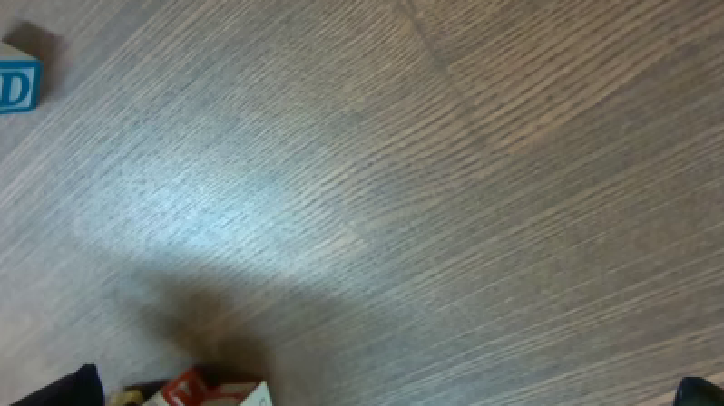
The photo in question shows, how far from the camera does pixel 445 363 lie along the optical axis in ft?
0.909

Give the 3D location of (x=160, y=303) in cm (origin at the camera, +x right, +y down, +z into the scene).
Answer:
(-11.1, 5.5, 33.1)

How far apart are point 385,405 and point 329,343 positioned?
1.62 inches

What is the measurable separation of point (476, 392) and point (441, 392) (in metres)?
0.017

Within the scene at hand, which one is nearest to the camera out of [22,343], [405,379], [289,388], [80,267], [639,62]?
[639,62]

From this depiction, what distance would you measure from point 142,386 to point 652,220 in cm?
29.0

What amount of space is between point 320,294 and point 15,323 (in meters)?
0.215

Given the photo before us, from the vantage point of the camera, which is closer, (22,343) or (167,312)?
(167,312)

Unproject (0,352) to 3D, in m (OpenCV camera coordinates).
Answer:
(-0.231, 0.096, 0.388)

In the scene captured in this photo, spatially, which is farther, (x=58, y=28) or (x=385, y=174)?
(x=58, y=28)

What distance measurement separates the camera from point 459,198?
256 mm

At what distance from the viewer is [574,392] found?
0.258m

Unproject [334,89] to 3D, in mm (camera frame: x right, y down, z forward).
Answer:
(-12, -51, 266)

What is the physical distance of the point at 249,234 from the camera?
29.9 centimetres

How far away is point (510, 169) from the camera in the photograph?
245 mm

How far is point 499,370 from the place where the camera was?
0.881 feet

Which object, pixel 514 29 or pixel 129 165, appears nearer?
pixel 514 29

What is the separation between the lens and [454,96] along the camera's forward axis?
0.247 meters

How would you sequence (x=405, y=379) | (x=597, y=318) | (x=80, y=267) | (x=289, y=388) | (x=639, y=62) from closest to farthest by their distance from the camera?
(x=639, y=62)
(x=597, y=318)
(x=405, y=379)
(x=289, y=388)
(x=80, y=267)

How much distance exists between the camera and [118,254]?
33.4cm

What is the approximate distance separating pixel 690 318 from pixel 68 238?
0.322m

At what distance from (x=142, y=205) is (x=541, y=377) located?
0.220 meters

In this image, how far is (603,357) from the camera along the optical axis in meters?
0.250
